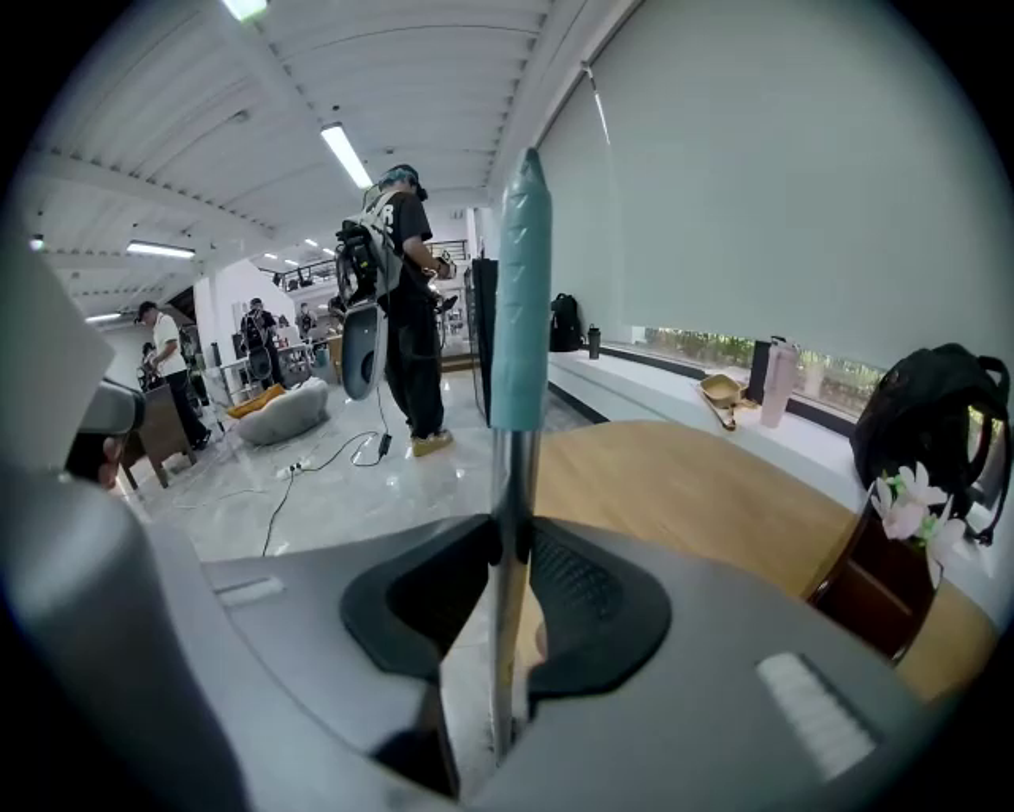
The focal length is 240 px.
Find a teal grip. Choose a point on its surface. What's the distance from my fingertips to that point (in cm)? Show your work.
Where the fingertips would meet: at (499, 516), depth ≈ 10.7 cm
Teal grip: at (526, 232), depth ≈ 8.2 cm
Ahead = object depth - fingertip depth = 8.2 - 10.7 = -2.5 cm
Right of the fingertips ≈ 1.2 cm
Down from the fingertips ≈ -12.0 cm
Total distance = √(ahead² + right² + down²) = √((-2.5)² + 1.2² + (-12.0)²) = 12.3 cm
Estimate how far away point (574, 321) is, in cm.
184.7
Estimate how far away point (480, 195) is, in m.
2.982
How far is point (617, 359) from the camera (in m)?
1.505
